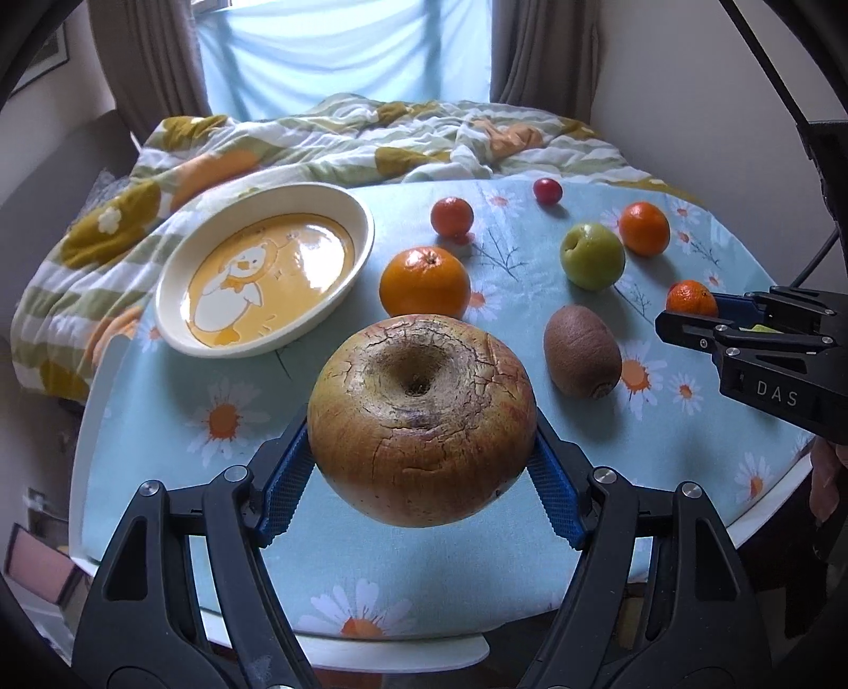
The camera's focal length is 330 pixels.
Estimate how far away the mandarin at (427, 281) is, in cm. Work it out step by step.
True size ≈ 5.5 cm
Opposite edges: (381, 280), (470, 283)
Size in pixels = √((470 - 381)² + (283 - 280)²) = 89 px
Distance = focal length · true size / size in pixels = 330 · 5.5 / 89 = 20.4 cm
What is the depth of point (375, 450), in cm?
7.4
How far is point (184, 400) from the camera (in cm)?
19.1
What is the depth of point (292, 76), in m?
1.067
